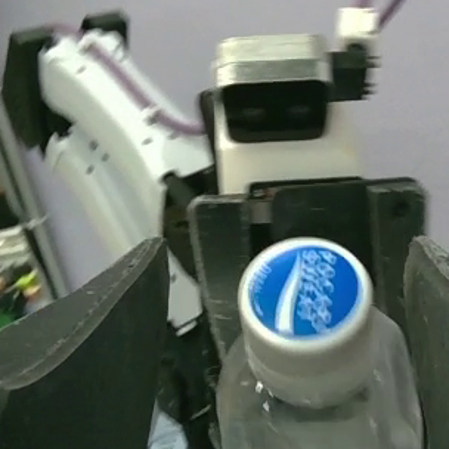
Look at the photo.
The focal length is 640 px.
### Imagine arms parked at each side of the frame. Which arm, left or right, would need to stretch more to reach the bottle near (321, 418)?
Left

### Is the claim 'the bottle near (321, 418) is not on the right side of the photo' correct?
No

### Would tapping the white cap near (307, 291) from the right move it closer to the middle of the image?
Yes

